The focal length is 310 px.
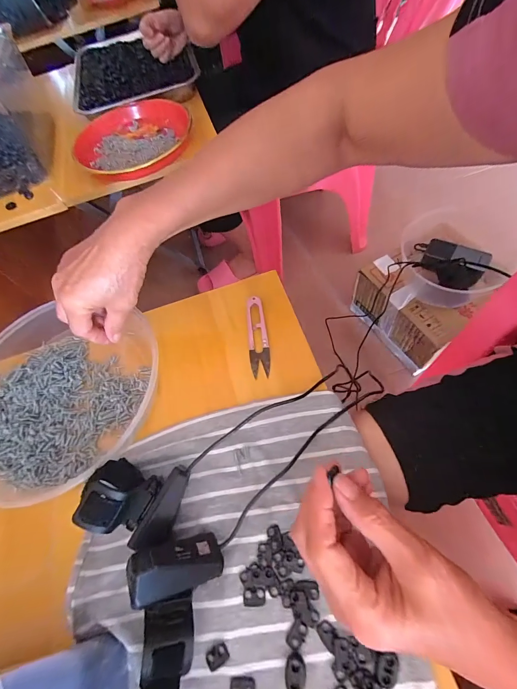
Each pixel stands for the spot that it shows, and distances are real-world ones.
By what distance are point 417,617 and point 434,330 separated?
2.093 feet

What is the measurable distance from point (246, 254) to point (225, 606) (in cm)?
88.2

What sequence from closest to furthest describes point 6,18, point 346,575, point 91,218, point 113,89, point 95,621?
point 346,575, point 95,621, point 113,89, point 91,218, point 6,18

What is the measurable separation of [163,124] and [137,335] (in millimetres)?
495

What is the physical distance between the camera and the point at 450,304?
0.698 m

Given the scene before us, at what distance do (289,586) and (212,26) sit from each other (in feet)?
2.427

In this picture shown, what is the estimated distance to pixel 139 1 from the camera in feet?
3.214

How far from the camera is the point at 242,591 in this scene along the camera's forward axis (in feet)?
0.821

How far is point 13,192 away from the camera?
1.867ft

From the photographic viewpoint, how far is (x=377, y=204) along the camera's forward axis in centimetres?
88.5

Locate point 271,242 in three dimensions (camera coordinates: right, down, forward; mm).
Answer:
(40, -318, 953)

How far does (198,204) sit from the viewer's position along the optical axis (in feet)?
0.905

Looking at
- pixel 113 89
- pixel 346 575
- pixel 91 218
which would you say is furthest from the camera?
pixel 91 218

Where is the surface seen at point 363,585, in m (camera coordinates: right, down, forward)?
(0.057, 0.131, 0.166)

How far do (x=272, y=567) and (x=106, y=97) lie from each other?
860mm

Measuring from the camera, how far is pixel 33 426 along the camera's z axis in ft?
1.095

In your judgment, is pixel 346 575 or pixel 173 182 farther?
pixel 173 182

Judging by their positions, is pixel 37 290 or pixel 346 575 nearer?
pixel 346 575

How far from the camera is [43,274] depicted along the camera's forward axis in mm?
828

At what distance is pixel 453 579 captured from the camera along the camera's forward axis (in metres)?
0.165

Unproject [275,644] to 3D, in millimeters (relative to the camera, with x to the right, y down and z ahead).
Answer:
(13, 229, 233)

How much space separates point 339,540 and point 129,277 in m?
0.277
